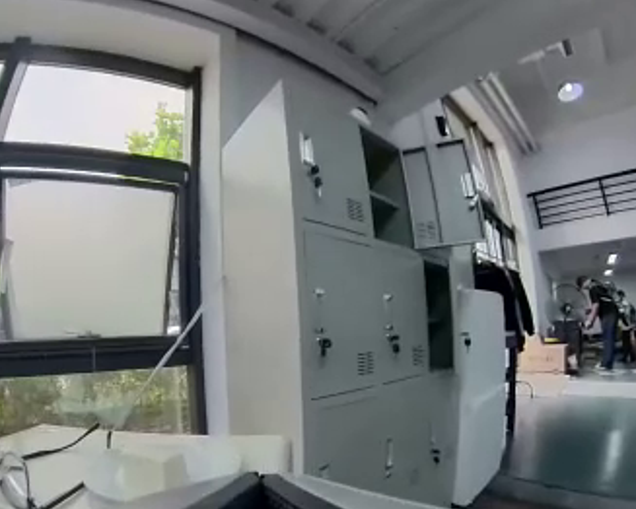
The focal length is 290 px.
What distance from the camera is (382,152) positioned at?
118.9cm

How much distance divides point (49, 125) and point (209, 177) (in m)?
0.803

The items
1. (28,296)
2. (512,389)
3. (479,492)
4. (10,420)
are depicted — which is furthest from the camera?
(512,389)

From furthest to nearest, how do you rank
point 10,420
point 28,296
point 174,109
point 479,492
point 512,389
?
point 512,389 → point 174,109 → point 479,492 → point 28,296 → point 10,420

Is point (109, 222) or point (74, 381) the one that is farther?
point (109, 222)

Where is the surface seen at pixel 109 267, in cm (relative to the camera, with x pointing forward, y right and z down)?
(112.7, -92.7, 1.6)

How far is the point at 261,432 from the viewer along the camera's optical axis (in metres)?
0.713

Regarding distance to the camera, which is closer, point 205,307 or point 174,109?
point 205,307

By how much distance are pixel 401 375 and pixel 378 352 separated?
0.480 ft

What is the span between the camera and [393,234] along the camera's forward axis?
3.878ft

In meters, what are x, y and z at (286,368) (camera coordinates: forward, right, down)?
(0.671, -0.070, 0.274)

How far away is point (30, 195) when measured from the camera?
899 mm

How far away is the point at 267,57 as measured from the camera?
1.519 m

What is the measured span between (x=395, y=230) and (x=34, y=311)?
5.055 feet

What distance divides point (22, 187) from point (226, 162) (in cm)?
88.6

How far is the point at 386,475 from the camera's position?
75.2 centimetres

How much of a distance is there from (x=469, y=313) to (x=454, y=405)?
0.389m

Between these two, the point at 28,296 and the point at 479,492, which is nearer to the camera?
the point at 28,296

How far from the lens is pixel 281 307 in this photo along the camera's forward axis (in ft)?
2.368

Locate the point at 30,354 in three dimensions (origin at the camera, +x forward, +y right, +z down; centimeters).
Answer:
(68.9, -101.3, 30.2)

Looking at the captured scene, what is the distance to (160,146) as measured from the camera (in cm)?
134.7

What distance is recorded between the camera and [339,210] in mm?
849

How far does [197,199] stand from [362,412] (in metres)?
1.104
